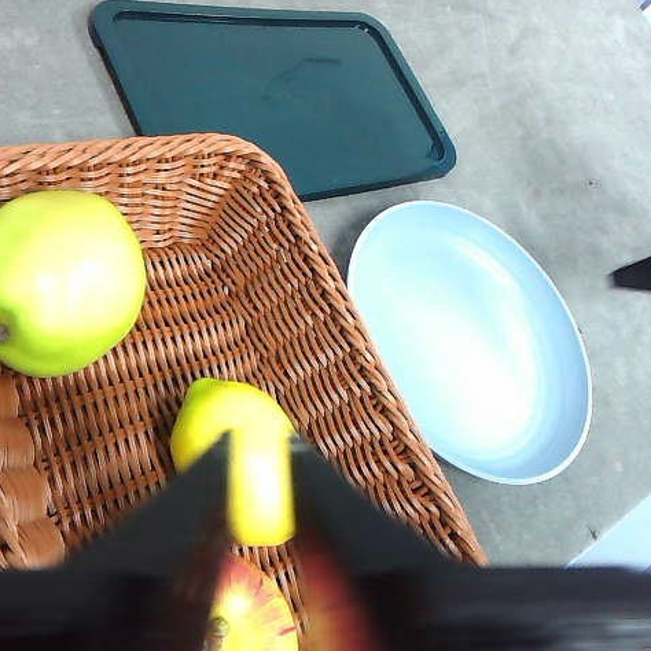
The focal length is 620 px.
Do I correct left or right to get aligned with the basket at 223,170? left
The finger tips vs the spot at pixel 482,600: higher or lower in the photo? higher
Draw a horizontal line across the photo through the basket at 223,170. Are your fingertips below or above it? below
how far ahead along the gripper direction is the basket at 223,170 23.2 centimeters
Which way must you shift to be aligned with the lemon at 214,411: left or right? left
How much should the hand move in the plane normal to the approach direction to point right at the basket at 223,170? left 2.0 centimeters, then up 3.0 centimeters
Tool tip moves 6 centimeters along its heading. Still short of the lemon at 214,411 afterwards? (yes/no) yes
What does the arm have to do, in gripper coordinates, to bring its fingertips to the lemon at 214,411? left 2.0 centimeters, then down 5.8 centimeters, then forward 12.3 centimeters
